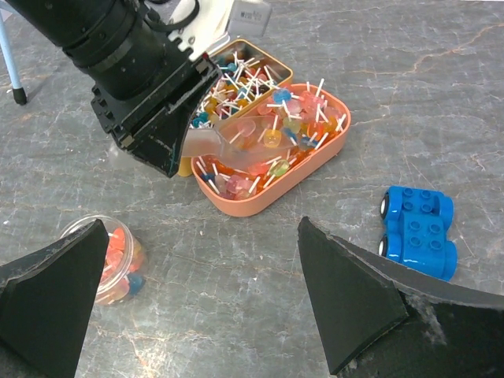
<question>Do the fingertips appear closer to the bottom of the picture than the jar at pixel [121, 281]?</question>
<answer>No.</answer>
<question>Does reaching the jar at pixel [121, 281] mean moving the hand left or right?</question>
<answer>Left, no doubt.</answer>
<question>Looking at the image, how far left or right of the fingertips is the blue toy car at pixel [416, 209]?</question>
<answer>Looks like 21.0 centimetres to the right.</answer>
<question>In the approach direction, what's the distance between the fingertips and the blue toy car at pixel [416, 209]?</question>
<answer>Roughly 11.4 centimetres ahead of the tips.</answer>
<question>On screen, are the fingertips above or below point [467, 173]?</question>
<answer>The fingertips appear below point [467, 173] in the picture.</answer>
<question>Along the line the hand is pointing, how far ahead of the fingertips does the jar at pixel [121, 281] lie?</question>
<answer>6.0 centimetres along the approach axis.</answer>
